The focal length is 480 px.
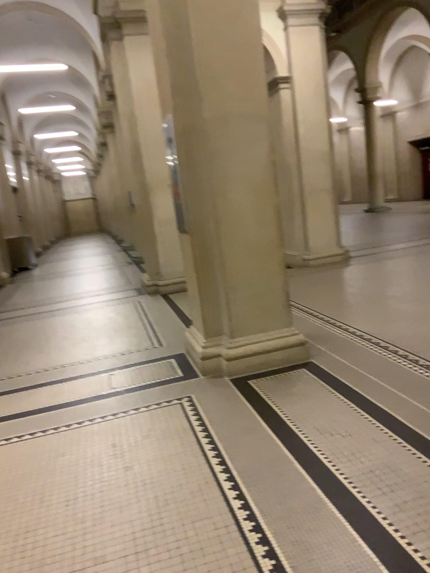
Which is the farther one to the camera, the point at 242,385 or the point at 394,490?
the point at 242,385

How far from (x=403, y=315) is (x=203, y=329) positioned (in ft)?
6.57

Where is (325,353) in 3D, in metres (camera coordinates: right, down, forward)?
(0.93, 0.61, 3.97)

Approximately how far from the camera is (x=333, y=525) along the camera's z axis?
198 cm

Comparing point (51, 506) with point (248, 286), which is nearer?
point (51, 506)

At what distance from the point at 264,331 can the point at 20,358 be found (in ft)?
8.84

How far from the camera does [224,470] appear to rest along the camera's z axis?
2.49 m

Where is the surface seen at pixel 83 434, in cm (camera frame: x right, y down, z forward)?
(-86, 101, 311)

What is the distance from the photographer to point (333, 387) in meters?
3.33

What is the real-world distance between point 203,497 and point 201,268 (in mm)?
2008

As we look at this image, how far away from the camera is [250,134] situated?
12.0 feet

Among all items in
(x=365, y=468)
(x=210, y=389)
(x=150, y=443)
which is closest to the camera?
(x=365, y=468)

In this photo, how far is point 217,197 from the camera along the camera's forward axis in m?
3.68

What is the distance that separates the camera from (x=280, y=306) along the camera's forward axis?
3.90 metres

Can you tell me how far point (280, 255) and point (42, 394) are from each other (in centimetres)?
226

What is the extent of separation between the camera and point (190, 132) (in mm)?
3639

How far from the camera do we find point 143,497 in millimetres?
2350

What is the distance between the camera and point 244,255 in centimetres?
376

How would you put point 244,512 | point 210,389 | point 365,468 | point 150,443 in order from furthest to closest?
point 210,389 → point 150,443 → point 365,468 → point 244,512

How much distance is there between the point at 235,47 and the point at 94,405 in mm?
2861

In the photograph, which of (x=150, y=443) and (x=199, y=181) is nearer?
(x=150, y=443)

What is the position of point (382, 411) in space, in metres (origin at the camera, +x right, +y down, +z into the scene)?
(1.02, 0.80, 2.87)

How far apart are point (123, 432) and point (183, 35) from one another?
2.87 metres
